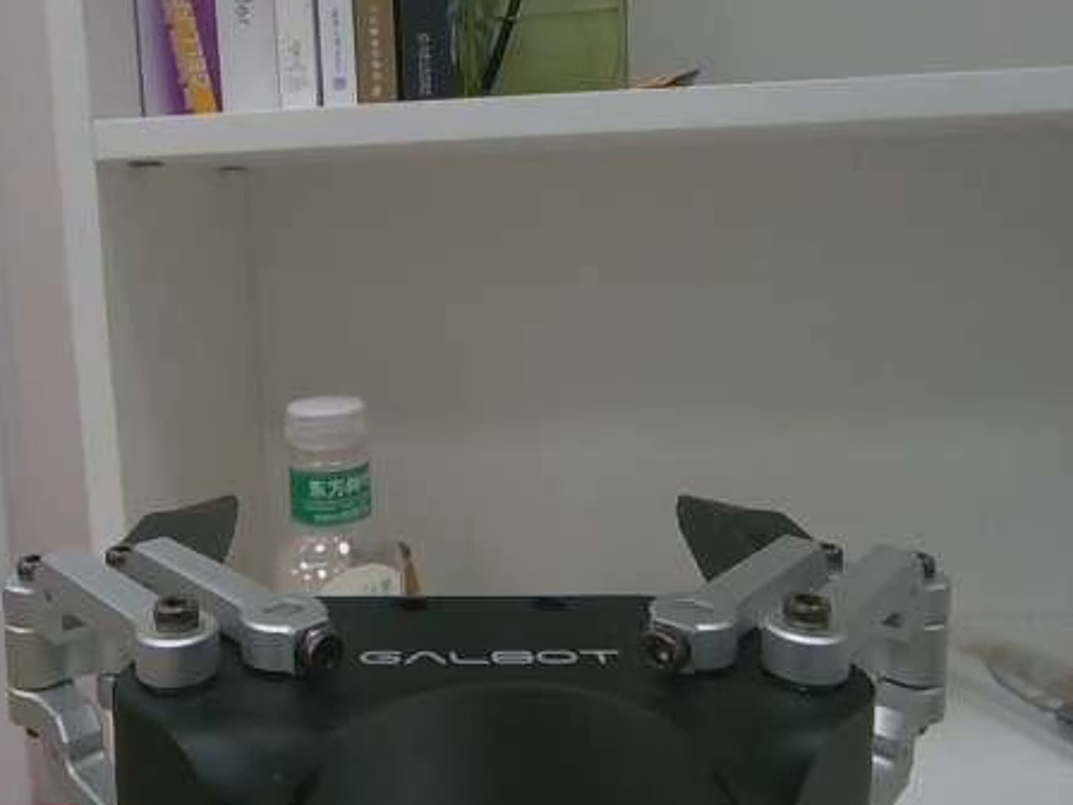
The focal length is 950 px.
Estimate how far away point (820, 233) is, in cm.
62.5
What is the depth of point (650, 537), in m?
0.660
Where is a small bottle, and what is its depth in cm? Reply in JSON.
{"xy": [329, 489], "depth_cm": 45.5}
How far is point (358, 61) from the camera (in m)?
0.463
